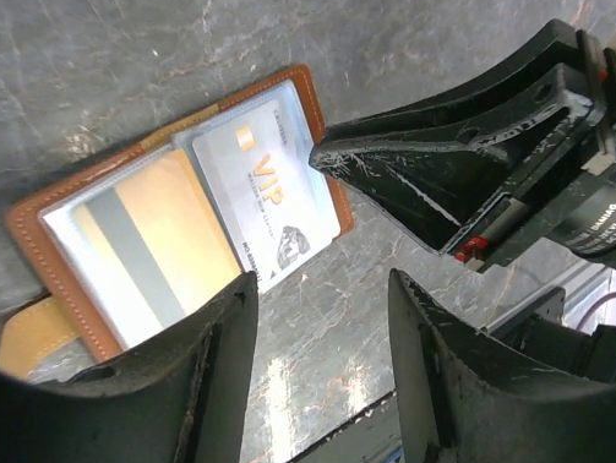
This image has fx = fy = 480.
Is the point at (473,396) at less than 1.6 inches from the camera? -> no
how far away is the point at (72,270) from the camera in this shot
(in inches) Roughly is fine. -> 7 inches
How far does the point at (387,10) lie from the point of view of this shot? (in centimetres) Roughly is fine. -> 29 centimetres
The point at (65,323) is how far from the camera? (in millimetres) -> 201 millimetres
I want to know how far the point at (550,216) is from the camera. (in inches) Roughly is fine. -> 7 inches
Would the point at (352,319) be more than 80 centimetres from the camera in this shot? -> no
